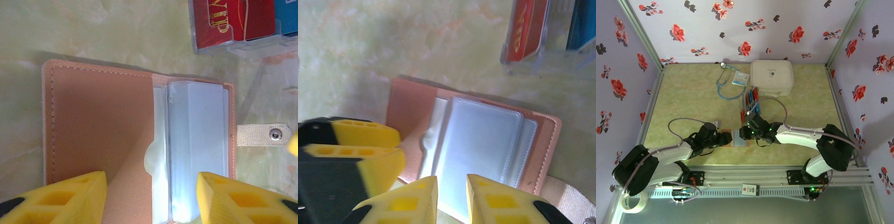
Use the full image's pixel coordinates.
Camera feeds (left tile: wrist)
does the tool need to go right to center on the tan card holder at <99, 131>
(yes/no)
No
How far forward is the tan card holder at <99, 131>, measured from the fingertips along where the gripper points, in cm?
1.1 cm
